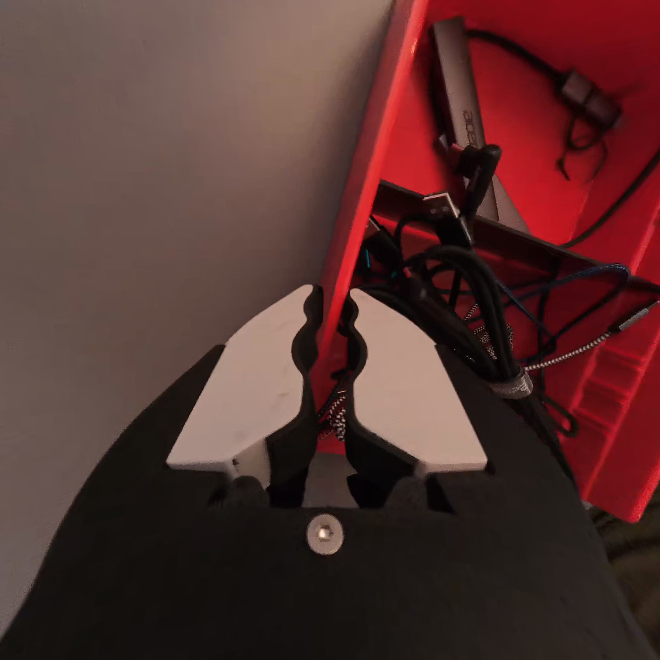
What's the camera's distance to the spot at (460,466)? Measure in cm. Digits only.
6.4
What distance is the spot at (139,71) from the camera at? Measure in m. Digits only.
0.170
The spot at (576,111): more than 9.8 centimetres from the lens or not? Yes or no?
yes
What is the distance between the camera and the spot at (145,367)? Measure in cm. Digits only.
21.4
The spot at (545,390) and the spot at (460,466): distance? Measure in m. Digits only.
0.229
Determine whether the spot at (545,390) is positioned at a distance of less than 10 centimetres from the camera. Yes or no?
no
